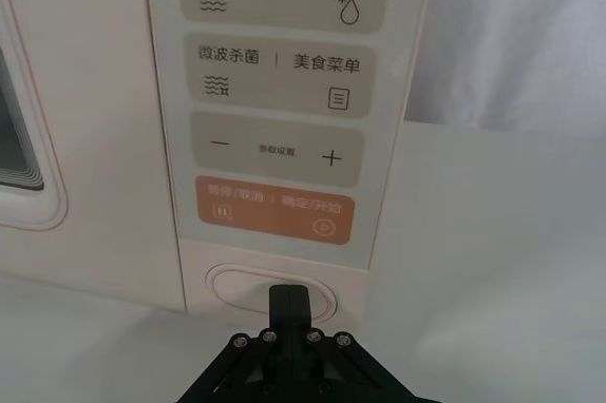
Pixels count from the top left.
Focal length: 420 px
<question>Depth to the orange rectangular button at (243, 205), please. Report lengths in inches. No need to be exact.</question>
<answer>6 in</answer>
<question>What's the camera depth reading for the cream oval button at (241, 286) in inches? No need to be exact.</question>
<answer>7 in</answer>
<question>Work out how long the orange rectangular button at (243, 205) is. Report lengths in inches. No need to be exact.</question>
<answer>2 in</answer>
